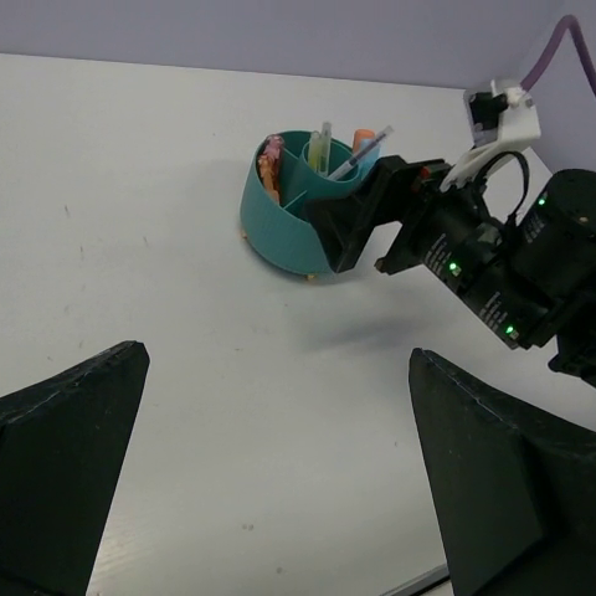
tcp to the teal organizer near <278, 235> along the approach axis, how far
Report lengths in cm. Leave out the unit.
27.9

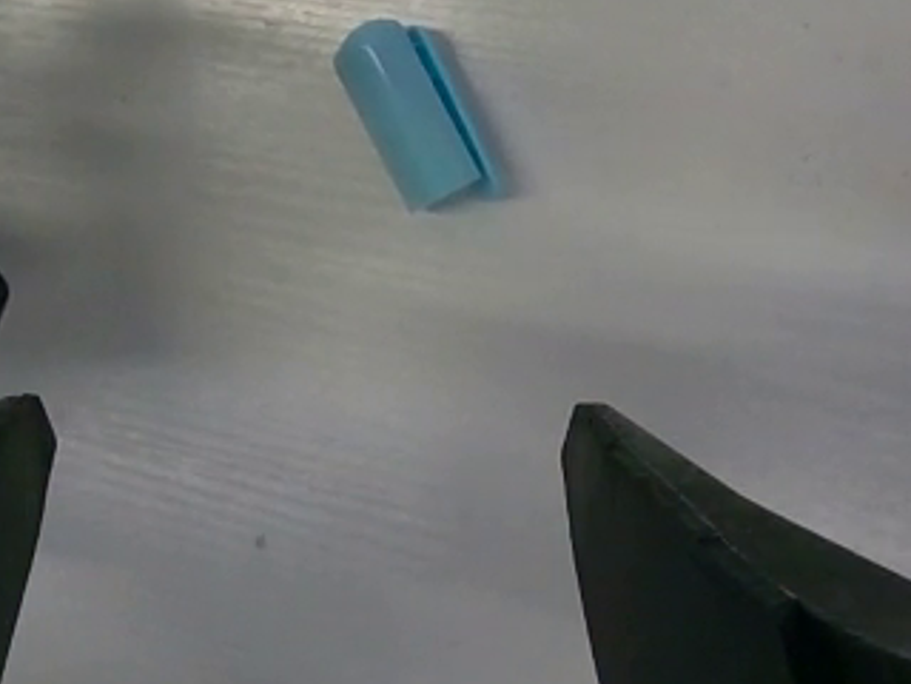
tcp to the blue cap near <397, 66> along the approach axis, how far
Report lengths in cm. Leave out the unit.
10.2

